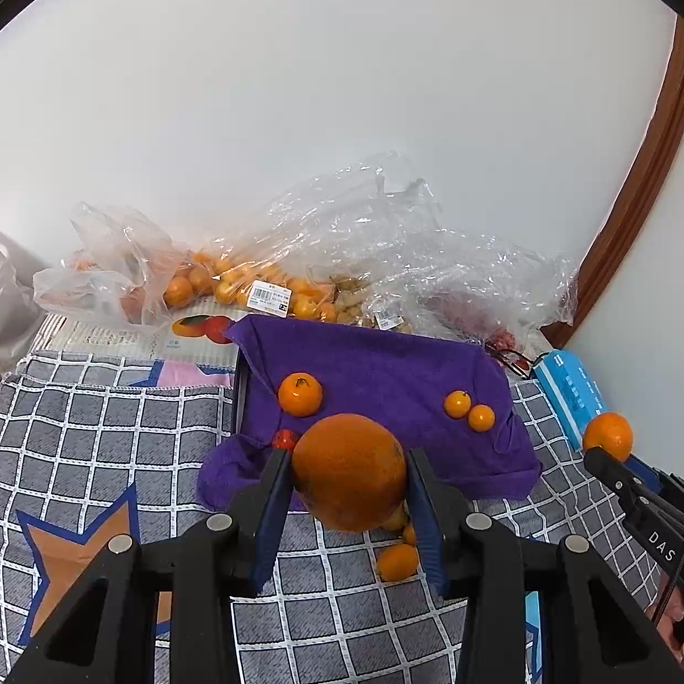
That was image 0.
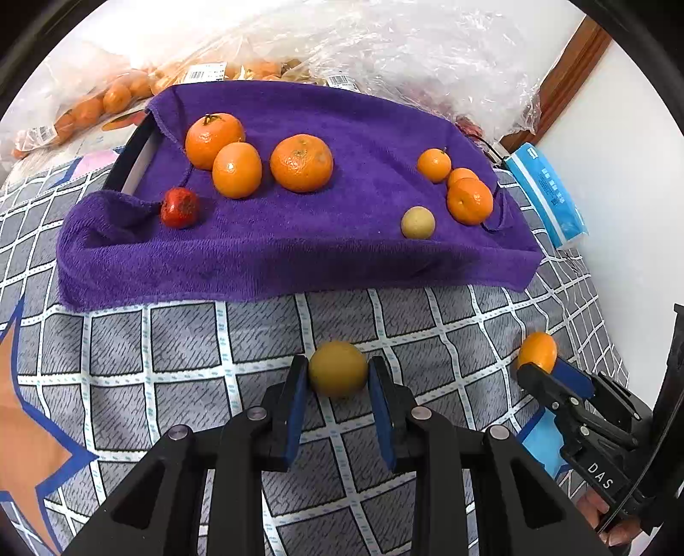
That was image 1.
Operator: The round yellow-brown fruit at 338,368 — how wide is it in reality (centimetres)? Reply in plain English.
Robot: roughly 2.5 cm
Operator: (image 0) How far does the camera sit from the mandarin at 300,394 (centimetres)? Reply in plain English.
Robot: Around 31.5 cm.
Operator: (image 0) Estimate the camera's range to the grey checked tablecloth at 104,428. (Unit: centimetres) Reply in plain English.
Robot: Roughly 26.1 cm from the viewpoint.
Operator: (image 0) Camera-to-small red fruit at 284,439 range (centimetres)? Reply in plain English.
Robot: The camera is 29.1 cm from the small red fruit at 284,439.
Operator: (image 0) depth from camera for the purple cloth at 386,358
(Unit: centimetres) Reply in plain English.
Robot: That's 42.7 cm.
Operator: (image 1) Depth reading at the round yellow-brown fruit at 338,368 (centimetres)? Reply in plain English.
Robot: Approximately 10.6 cm.
